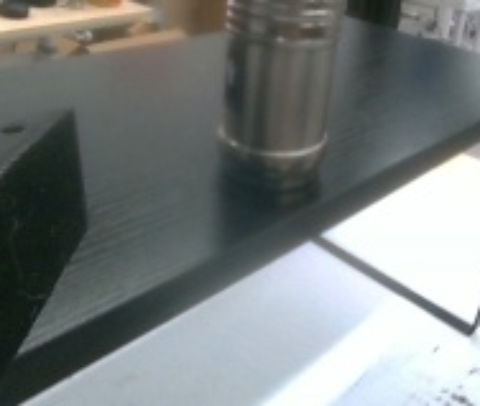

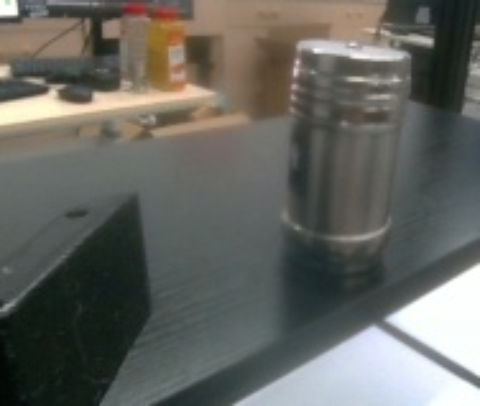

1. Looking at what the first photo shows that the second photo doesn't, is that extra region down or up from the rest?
Down
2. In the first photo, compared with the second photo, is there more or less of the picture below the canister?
More
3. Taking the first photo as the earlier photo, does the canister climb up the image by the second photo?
No
